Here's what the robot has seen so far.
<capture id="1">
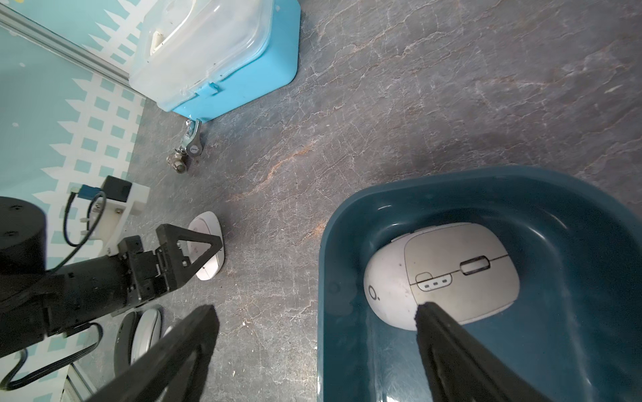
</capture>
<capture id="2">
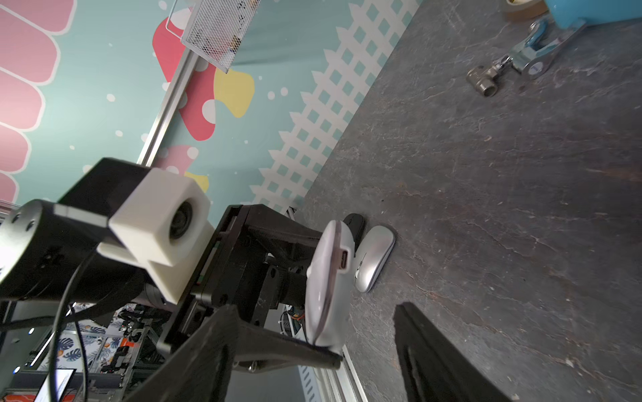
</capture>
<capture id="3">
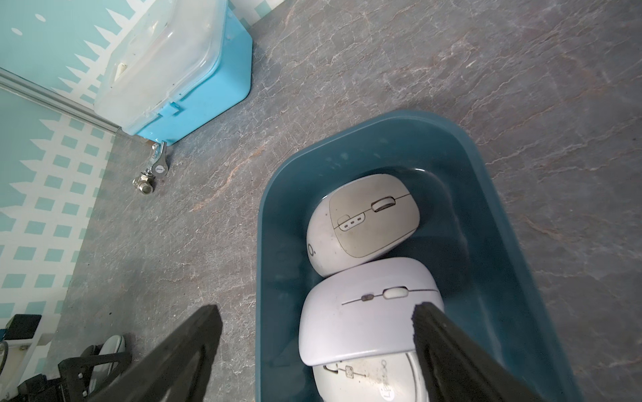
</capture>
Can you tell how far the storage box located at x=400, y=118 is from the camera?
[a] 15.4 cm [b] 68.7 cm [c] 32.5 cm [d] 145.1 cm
a
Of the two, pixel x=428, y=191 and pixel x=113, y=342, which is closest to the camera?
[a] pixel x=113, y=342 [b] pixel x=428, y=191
b
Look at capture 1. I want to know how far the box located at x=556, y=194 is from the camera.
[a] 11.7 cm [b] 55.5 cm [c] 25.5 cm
a
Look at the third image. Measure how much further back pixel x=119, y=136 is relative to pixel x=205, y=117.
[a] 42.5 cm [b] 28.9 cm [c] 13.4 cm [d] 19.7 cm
b
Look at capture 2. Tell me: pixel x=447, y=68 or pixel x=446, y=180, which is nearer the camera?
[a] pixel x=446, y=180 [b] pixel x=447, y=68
a
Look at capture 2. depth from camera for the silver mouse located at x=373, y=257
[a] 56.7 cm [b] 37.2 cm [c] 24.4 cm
b
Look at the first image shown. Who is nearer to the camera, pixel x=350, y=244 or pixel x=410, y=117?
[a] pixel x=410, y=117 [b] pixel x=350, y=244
b
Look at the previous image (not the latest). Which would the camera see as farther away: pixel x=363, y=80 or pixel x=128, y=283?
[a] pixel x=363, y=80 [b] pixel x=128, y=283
a
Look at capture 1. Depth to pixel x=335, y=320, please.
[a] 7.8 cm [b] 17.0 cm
b
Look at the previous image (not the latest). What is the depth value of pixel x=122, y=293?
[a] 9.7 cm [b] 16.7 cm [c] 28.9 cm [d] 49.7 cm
b
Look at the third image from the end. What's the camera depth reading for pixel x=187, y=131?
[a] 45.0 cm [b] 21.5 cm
a
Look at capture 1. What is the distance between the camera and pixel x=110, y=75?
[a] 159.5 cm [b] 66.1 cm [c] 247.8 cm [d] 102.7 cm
b
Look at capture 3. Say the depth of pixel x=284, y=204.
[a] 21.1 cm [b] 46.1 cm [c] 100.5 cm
a
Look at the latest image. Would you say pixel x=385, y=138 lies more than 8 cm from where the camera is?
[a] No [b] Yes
b
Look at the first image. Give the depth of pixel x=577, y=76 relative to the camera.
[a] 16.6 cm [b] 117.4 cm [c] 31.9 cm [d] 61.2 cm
a
